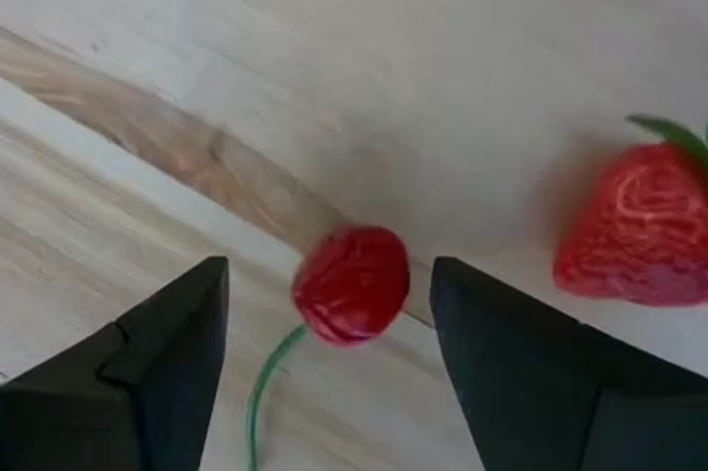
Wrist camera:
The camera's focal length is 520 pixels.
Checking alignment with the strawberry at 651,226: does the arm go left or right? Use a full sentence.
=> In the photo, the strawberry at 651,226 is found to the right of the gripper.
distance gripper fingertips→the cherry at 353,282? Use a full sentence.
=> From the fingertips, the distance to the cherry at 353,282 comes to 7 mm.
